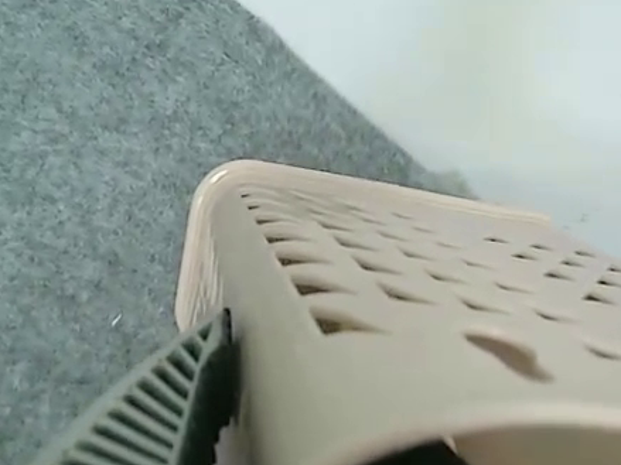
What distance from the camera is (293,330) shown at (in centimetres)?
11.5

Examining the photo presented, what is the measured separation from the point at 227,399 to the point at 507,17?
177 mm

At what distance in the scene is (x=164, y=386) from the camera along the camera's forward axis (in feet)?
0.357

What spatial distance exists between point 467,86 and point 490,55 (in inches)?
0.53

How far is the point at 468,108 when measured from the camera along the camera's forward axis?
236 mm

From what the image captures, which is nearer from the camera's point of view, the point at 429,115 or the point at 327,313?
the point at 327,313

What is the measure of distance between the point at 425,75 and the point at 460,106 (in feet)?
0.057

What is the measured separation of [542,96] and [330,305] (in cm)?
15.8

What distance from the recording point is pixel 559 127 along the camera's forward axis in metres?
0.243

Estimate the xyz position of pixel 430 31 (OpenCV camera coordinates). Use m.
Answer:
(0.042, -0.071, 0.230)

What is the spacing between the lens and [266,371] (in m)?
0.112

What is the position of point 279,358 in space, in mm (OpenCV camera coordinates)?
(-5, 22, 111)

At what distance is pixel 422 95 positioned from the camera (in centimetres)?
23.1

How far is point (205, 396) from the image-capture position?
11.1 cm

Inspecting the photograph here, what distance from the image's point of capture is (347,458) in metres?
0.081

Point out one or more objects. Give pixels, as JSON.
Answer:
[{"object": "basket", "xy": [451, 296]}]

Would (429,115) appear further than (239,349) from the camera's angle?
Yes
